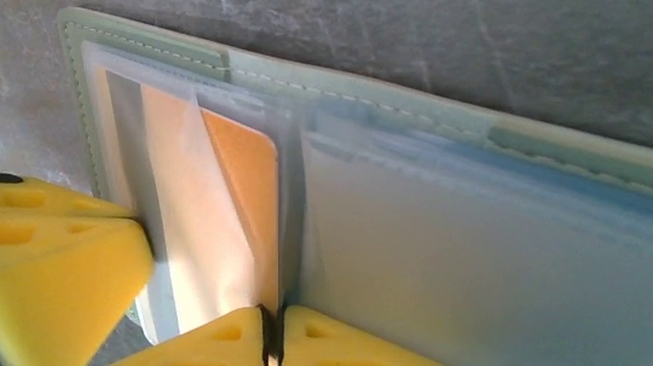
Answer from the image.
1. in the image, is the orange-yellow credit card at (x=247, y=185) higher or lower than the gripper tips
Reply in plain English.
In the image, the orange-yellow credit card at (x=247, y=185) appears higher than the gripper tips.
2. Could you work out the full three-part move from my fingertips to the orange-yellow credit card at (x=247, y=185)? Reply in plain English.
Roughly 1 centimeter left, 3 centimeters up and 1 centimeter forward.
